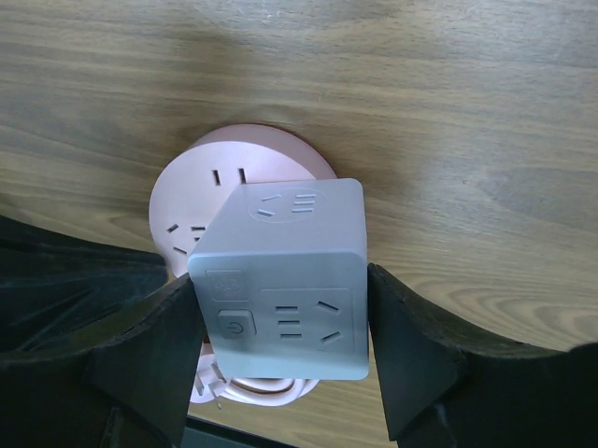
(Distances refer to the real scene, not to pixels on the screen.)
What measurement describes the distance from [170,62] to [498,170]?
0.551ft

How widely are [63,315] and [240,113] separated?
12.4 centimetres

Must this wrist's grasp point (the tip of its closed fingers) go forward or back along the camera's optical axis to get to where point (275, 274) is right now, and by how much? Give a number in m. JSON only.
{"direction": "back", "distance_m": 0.033}

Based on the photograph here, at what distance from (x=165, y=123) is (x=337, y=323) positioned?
14.4 cm

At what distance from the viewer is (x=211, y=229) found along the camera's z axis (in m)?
0.131

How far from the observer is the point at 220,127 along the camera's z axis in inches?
7.59

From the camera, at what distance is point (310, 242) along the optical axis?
0.382ft

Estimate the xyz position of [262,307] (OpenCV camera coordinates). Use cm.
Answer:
(-1.3, 2.7, 12.3)

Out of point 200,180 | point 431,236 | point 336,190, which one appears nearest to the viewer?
point 336,190

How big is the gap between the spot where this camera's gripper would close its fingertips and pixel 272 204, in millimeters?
29

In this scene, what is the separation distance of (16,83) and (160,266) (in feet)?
0.442

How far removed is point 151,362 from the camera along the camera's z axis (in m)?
0.090

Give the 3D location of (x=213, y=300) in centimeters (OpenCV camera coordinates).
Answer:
(-2.9, 2.5, 12.4)

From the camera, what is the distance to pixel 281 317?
0.408 feet

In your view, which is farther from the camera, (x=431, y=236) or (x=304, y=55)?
(x=431, y=236)

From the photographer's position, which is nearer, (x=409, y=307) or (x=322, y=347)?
(x=409, y=307)

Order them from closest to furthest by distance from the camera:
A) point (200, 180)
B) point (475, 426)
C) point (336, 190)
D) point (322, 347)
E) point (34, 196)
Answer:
1. point (475, 426)
2. point (322, 347)
3. point (336, 190)
4. point (200, 180)
5. point (34, 196)

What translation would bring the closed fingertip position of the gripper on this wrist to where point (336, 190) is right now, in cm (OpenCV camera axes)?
(2.0, -3.4, 0.0)

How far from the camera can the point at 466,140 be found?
171 mm

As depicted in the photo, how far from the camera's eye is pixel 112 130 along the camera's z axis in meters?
0.207

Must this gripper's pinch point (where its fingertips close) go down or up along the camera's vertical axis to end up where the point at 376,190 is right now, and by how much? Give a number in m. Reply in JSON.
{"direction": "up", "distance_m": 0.038}

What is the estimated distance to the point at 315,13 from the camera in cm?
16.0

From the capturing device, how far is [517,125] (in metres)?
0.163

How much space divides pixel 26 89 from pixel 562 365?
0.867 ft

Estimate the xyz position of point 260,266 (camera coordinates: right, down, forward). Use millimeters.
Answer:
(-13, 12, 116)

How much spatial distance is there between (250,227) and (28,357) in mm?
78

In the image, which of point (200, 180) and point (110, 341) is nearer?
point (110, 341)
